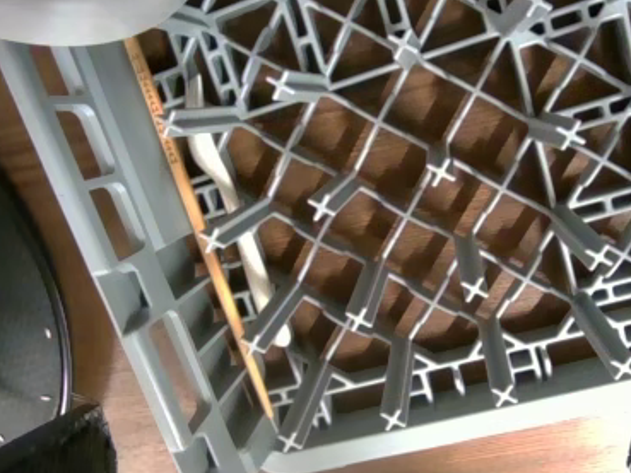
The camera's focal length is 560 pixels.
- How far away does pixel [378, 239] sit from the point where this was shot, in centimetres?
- 33.4 cm.
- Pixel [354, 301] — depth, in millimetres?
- 264 mm.
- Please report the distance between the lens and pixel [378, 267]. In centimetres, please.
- 30.6 cm.
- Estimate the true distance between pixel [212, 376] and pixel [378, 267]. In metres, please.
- 0.115 m.
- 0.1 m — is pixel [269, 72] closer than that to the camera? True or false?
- False.
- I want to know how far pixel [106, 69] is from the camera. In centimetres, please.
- 29.9 cm.
